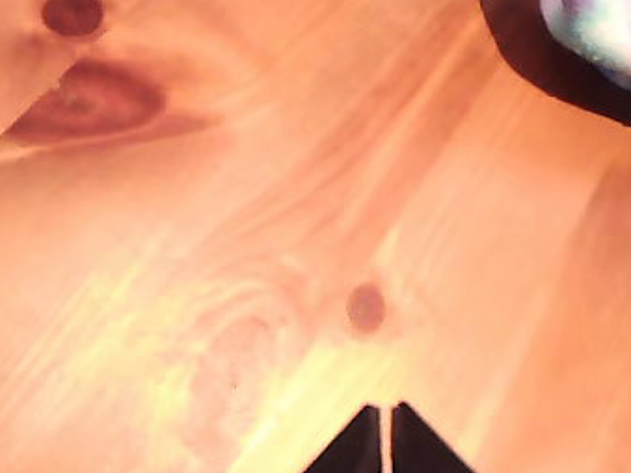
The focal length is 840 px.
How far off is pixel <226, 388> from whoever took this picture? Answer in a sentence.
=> The camera is 21.1 cm from pixel <226, 388>.
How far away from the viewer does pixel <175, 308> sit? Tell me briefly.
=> Estimated at 21.3 cm.
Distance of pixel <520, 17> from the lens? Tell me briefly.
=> Around 27.7 cm.
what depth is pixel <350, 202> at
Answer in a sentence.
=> Its depth is about 23.7 cm.
